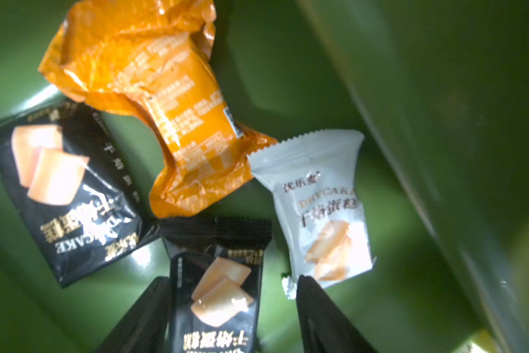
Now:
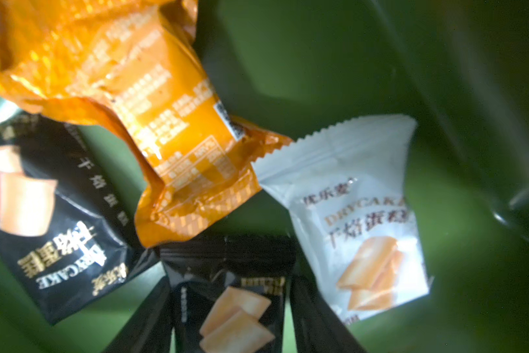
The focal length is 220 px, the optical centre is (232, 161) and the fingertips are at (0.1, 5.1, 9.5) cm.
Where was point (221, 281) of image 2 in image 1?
[211, 252]
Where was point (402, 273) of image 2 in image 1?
[353, 251]
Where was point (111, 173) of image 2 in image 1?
[127, 158]
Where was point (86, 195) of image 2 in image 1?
[110, 173]
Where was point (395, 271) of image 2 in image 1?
[348, 249]
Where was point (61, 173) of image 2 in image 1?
[93, 152]
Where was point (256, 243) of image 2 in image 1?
[240, 223]
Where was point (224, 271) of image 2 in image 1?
[214, 245]
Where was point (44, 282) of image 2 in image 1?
[61, 247]
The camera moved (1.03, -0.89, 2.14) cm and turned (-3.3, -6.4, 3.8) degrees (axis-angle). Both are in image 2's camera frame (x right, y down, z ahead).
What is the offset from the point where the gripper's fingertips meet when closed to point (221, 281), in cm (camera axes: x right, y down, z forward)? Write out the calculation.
Same point in image 1: (211, 252)
Lens distortion: small
With the camera's turn undone = (211, 252) rotated by (3.3, 6.4, -3.8) degrees = (241, 238)
Parallax in y = 238 - 281 = -43 px
Pixels from centre = 238 - 161 = 77 px
Depth = (focal length * move down - pixels from centre * move ahead) / parallax = (220 * (-0.89) - 77 * 2.14) / (-43) = (-195.8 - 164.78) / (-43) = -360.58 / (-43) = 8.4 cm
Right of the camera ≈ -0.4 cm
Down from the camera ≈ 4.2 cm
Offset = (right, down, depth) - fingertips = (-0.4, 4.2, 8.4) - (0.1, 5.1, 9.5) = (-0.5, -0.9, -1.1) cm
Would the fingertips close on that exact spot? maybe
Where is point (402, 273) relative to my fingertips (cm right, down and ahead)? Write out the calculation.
Same point in image 1: (353, 251)
Lens distortion: small
With the camera's turn undone = (353, 251) rotated by (3.3, 6.4, -3.8) degrees = (390, 233)
Parallax in y = 233 - 273 = -40 px
Pixels from centre = 233 - 161 = 72 px
Depth = (focal length * move down - pixels from centre * move ahead) / parallax = (220 * (-0.89) - 72 * 2.14) / (-40) = (-195.8 - 154.08) / (-40) = -349.88 / (-40) = 8.7 cm
Right of the camera ≈ 6.8 cm
Down from the camera ≈ 4.2 cm
Offset = (right, down, depth) - fingertips = (6.8, 4.2, 8.7) - (0.1, 5.1, 9.5) = (6.7, -0.9, -0.8) cm
Would the fingertips close on that exact spot? no
